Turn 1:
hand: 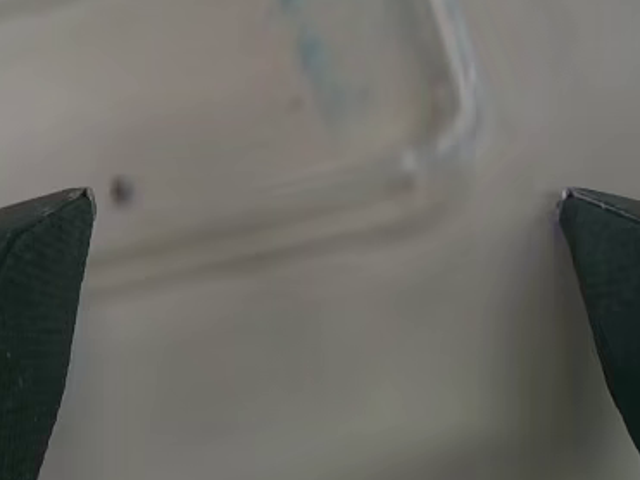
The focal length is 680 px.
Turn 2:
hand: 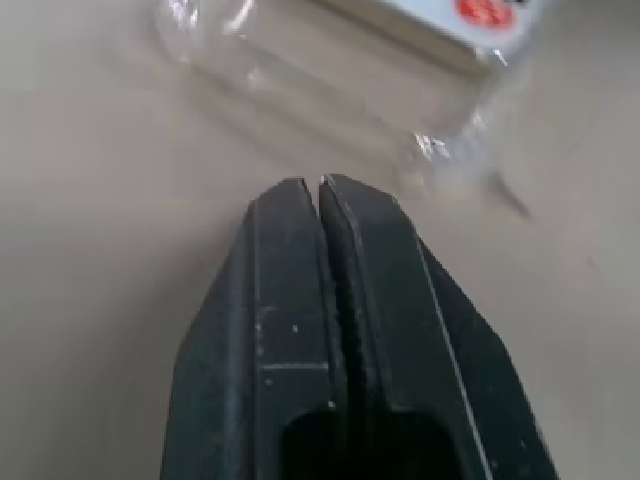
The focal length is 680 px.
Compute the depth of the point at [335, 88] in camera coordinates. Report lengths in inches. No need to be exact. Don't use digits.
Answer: Five inches
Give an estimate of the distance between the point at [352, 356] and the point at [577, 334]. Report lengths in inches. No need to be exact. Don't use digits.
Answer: Two inches
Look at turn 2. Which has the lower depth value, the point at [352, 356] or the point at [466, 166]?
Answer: The point at [352, 356]
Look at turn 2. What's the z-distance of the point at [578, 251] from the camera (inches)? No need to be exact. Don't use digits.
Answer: Four inches
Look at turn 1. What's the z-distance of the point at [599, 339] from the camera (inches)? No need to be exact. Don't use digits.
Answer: Four inches
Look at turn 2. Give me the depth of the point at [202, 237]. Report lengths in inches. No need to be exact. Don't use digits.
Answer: Five inches
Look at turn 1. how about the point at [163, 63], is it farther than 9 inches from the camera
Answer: No
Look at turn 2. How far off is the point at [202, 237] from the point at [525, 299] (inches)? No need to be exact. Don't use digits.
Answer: Two inches
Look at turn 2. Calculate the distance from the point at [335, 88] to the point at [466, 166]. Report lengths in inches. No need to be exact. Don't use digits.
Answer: One inch
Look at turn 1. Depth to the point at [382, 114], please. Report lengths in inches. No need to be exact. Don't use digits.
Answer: Four inches
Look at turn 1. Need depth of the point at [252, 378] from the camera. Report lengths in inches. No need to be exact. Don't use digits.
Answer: Four inches
